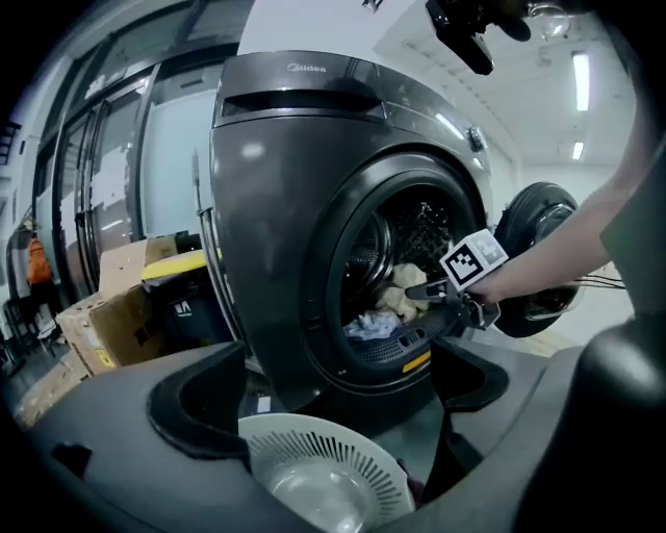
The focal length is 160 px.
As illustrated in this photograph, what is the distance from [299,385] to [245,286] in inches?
6.81

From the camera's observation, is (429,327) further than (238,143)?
Yes

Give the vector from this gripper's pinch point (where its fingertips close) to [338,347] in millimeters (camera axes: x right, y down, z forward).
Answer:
(-6, 66, 109)

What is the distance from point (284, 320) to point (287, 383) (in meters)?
0.114

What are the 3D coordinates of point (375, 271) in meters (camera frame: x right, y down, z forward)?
(0.180, 0.020, 0.745)

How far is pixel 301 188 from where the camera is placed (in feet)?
0.470

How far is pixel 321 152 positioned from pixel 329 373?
29.7 cm

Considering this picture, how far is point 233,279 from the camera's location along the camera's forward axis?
5.66 inches

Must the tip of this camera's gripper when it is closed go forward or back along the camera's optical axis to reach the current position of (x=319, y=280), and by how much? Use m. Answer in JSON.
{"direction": "forward", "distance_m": 0.073}

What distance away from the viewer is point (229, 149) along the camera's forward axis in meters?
0.113

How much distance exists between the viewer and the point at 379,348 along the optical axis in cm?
30.5

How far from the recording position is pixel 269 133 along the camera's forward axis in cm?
12.0

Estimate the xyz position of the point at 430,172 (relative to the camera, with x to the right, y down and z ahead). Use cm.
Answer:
(14.8, -15.2, 20.8)

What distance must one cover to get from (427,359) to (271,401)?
568 millimetres

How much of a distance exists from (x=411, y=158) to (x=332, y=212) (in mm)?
149

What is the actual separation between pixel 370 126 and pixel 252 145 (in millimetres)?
133

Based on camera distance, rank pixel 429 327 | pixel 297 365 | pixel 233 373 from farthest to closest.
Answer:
pixel 429 327, pixel 297 365, pixel 233 373

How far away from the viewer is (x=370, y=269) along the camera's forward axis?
75.4 cm

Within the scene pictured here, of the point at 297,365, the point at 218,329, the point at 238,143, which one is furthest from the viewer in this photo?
the point at 218,329

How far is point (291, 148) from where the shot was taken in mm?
131

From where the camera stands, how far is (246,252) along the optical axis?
14.2 cm

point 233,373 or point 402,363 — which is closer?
point 233,373

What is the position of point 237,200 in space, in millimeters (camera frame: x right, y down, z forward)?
(-94, -63, 128)

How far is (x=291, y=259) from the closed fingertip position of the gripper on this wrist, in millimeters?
95

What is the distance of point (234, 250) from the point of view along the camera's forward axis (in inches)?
5.44

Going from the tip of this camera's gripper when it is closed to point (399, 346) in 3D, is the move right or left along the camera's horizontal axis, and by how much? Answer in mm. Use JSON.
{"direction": "right", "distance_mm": 128}

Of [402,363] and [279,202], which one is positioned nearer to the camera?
[279,202]
